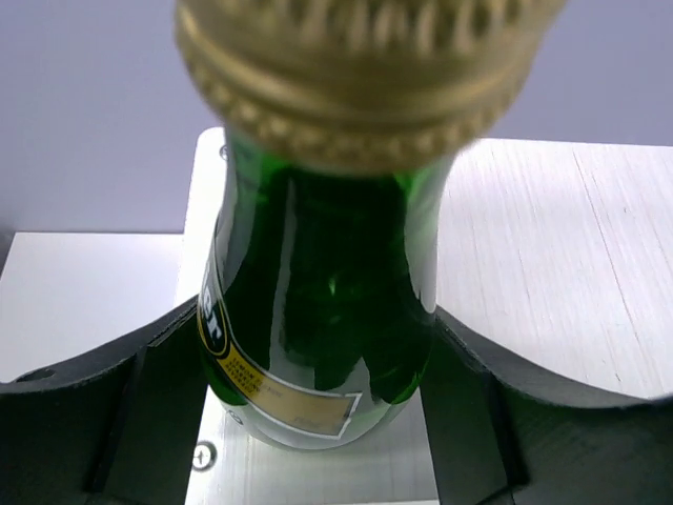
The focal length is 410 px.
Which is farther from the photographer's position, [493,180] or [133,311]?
[133,311]

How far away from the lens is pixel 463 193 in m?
0.241

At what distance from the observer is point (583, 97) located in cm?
39.9

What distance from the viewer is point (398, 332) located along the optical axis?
0.101 m

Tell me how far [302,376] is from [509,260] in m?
0.164

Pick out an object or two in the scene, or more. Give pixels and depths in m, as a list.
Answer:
- gold cap (358, 89): 0.068 m

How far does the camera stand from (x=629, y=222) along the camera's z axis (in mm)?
243

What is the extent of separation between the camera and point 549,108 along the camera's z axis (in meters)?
0.411

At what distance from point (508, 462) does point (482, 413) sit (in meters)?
0.012

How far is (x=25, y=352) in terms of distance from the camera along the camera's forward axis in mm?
507

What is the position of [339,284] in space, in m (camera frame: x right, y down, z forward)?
(0.001, 0.006, 0.087)

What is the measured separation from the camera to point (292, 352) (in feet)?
0.317

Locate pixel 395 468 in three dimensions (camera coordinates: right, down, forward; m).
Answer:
(0.026, 0.092, 0.177)

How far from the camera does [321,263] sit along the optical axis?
0.277ft

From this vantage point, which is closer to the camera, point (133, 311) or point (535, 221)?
point (535, 221)

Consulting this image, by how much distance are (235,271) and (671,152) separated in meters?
0.311

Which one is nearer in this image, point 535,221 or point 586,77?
point 535,221

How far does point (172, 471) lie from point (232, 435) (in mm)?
77
